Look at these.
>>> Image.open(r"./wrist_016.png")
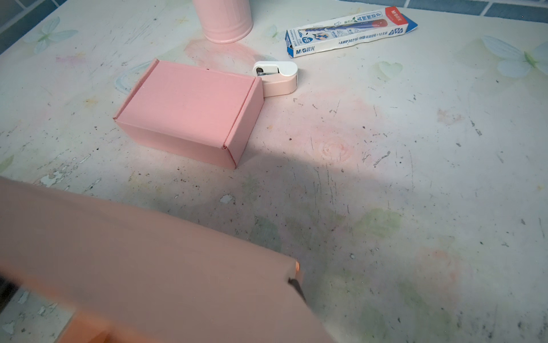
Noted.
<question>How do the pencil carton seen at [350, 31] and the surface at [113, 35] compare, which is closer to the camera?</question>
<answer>pencil carton seen at [350, 31]</answer>
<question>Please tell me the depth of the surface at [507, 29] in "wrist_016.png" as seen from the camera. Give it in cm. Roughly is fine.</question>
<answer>30</answer>
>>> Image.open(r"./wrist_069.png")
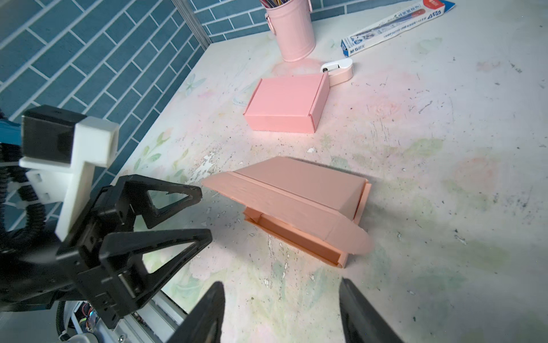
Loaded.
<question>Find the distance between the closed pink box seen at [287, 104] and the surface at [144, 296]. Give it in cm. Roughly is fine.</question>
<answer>33</answer>
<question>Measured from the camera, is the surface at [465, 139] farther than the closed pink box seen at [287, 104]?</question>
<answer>No.</answer>
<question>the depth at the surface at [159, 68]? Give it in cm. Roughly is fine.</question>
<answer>69</answer>
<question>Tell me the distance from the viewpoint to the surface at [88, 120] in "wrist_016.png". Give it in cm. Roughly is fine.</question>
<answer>29</answer>
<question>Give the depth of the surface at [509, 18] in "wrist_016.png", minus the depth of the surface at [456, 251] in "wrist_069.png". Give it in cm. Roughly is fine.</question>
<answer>12</answer>
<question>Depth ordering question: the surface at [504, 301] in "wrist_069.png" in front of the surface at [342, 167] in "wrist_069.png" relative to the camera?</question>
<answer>Yes.</answer>
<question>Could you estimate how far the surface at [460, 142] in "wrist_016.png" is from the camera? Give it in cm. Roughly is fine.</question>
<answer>23</answer>
